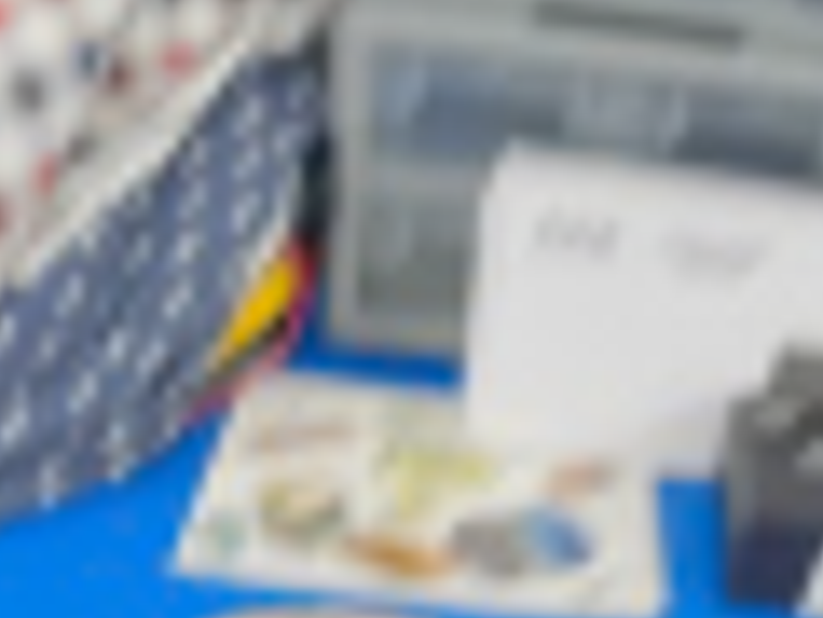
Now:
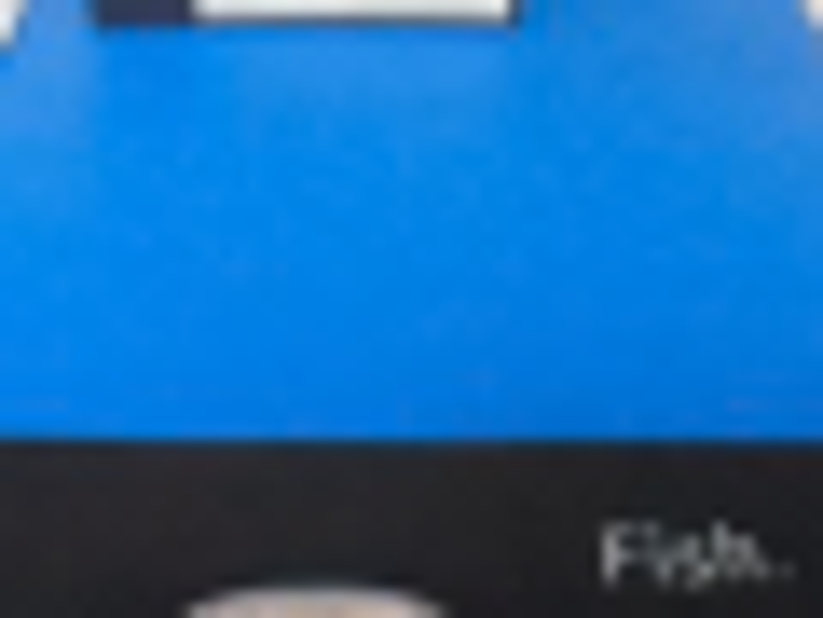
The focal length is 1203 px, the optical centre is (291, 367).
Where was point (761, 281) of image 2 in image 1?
out of view
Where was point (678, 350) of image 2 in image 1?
out of view
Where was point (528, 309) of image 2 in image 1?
out of view
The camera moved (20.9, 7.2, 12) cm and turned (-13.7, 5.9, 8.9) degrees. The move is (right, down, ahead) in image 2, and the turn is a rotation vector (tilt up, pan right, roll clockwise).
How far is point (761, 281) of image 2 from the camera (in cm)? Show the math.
In image 1: out of view, so can't triangulate
Estimated depth ≈ 30.4 cm
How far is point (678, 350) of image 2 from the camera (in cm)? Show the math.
In image 1: out of view, so can't triangulate
Estimated depth ≈ 28.8 cm
